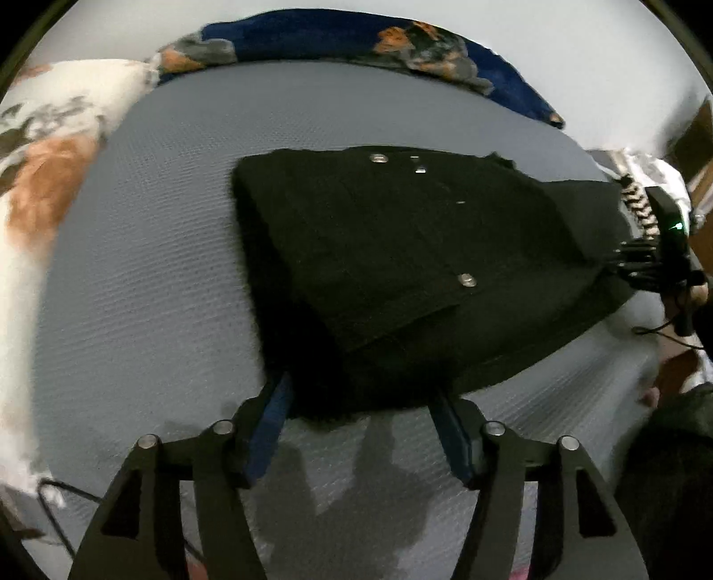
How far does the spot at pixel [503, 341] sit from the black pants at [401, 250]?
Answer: 90 millimetres
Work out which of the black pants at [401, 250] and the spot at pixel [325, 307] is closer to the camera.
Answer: the spot at pixel [325, 307]
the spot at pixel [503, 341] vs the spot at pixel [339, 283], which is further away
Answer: the spot at pixel [503, 341]
